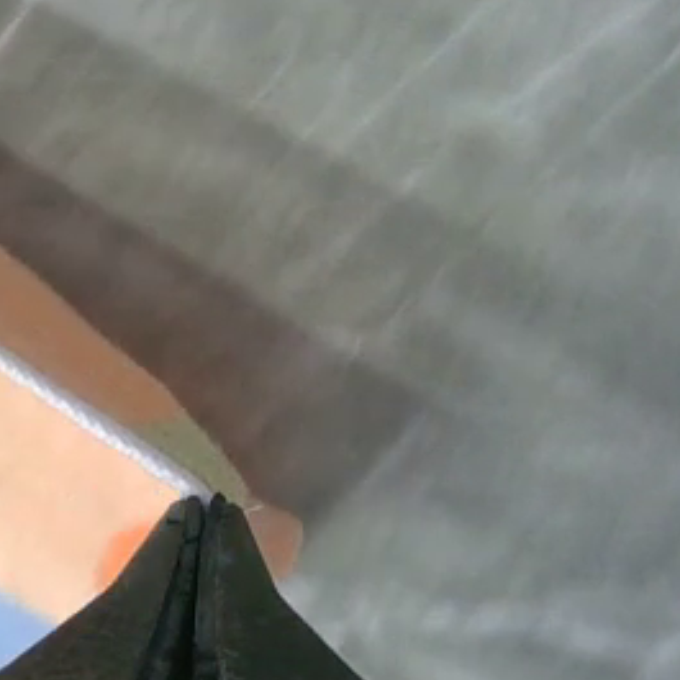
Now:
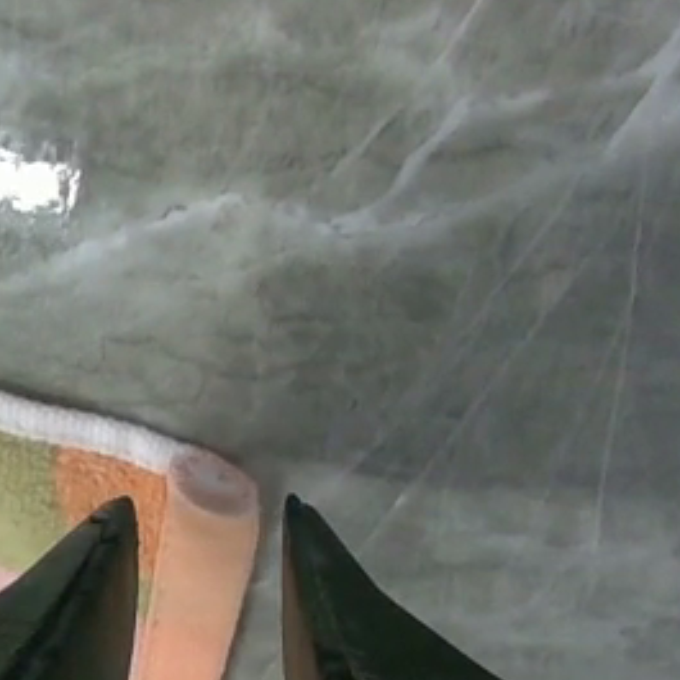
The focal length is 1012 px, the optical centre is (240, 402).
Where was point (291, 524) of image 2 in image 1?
on the gripper
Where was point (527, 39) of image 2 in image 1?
out of view
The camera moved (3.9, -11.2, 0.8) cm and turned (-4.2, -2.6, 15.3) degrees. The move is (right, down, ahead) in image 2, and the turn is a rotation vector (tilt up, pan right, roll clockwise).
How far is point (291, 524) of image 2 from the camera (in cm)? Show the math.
Match in image 1: it moves with the camera, so can't triangulate
Depth ≈ 13.2 cm
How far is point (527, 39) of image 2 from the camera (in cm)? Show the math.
Match in image 1: out of view, so can't triangulate
Depth ≈ 12.4 cm
